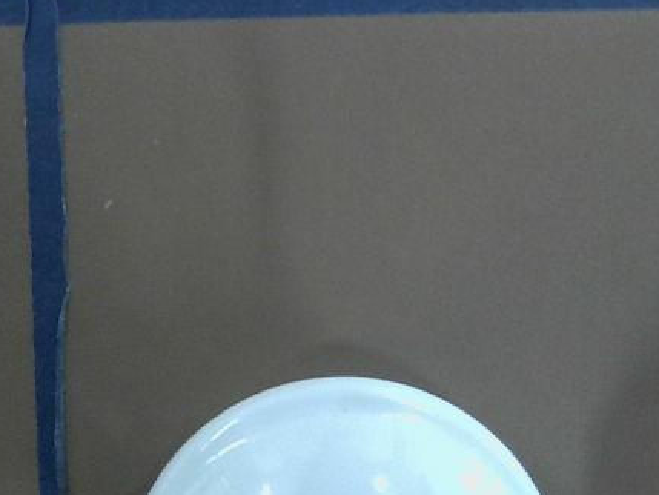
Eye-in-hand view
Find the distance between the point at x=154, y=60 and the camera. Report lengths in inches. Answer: ~7.1 inches
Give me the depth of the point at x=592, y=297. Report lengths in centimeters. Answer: ~19.1 centimeters
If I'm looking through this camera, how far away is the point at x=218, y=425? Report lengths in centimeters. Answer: ~17.5 centimeters
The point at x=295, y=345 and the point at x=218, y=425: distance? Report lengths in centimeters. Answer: ~2.9 centimeters
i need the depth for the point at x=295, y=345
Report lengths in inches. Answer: ~7.3 inches
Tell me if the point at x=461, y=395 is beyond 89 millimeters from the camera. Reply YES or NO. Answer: YES
